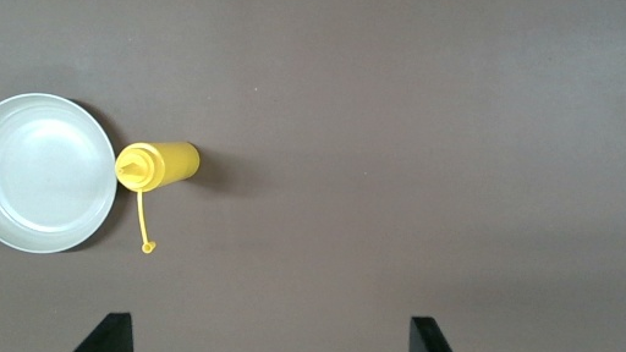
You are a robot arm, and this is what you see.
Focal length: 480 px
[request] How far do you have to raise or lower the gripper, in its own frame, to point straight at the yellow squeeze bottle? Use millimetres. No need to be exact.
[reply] up by 17
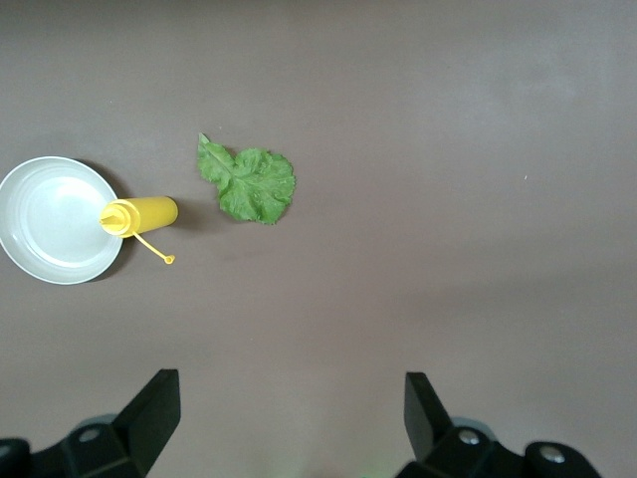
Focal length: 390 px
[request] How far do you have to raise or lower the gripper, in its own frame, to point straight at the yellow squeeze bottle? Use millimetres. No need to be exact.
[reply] up by 51
